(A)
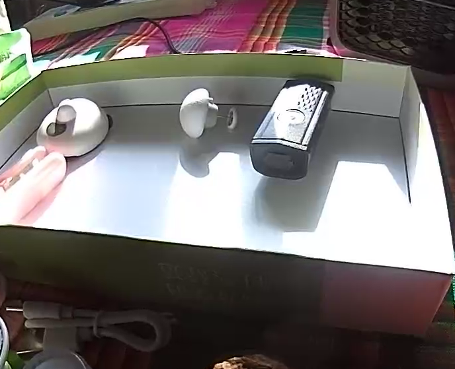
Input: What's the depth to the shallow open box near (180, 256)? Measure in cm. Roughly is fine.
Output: The depth is 12 cm.
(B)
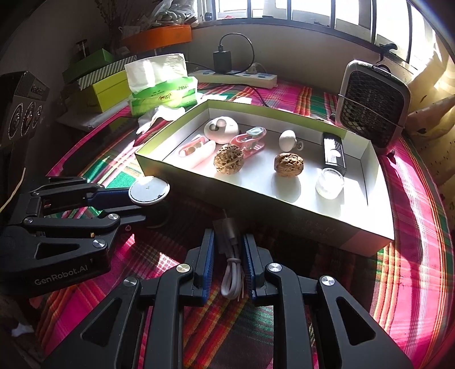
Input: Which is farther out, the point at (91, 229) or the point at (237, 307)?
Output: The point at (237, 307) is the more distant one.
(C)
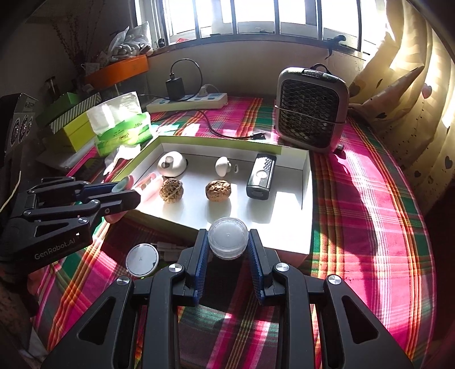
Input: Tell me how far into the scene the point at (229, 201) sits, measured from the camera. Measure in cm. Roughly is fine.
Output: It's 21 cm away.
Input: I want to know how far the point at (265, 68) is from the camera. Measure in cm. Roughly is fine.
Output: 46 cm or so.
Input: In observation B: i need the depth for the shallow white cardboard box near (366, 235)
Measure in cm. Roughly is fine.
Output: Approximately 9 cm.
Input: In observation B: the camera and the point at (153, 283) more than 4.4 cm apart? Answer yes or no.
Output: yes
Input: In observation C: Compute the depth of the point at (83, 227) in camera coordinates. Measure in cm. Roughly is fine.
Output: I'd say 8 cm.
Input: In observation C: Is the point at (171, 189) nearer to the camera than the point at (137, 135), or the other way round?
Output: The point at (171, 189) is closer.
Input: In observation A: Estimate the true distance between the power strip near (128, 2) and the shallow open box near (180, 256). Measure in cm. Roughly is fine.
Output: Close to 43 cm.
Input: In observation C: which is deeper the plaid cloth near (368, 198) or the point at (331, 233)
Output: the plaid cloth near (368, 198)
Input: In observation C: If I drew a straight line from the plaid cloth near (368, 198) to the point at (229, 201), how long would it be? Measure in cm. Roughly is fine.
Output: Roughly 20 cm.
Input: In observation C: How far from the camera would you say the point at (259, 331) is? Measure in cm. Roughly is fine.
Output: The point at (259, 331) sits about 11 cm away.
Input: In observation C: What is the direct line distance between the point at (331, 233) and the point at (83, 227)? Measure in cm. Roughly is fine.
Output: About 22 cm, straight-line.
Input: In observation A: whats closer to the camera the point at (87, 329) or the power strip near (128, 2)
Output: The point at (87, 329), I think.
